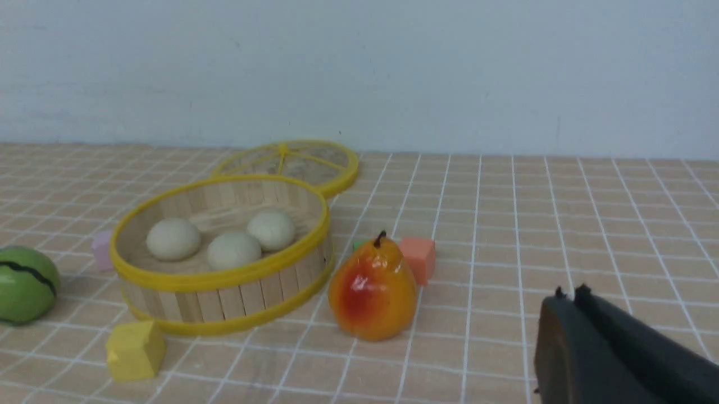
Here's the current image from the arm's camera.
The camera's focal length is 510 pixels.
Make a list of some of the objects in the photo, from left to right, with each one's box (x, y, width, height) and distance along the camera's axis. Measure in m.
- green ball: [0, 246, 60, 78], 0.479 m
- pink block: [92, 231, 22, 40], 0.601 m
- yellow cube: [106, 321, 60, 61], 0.422 m
- round wooden box: [110, 175, 224, 160], 0.459 m
- white egg: [146, 218, 56, 43], 0.528 m
- white egg: [207, 231, 55, 40], 0.496 m
- round yellow lid: [212, 140, 146, 58], 0.750 m
- white egg: [247, 209, 48, 43], 0.542 m
- orange pear: [328, 231, 89, 110], 0.427 m
- pink block: [399, 237, 37, 49], 0.516 m

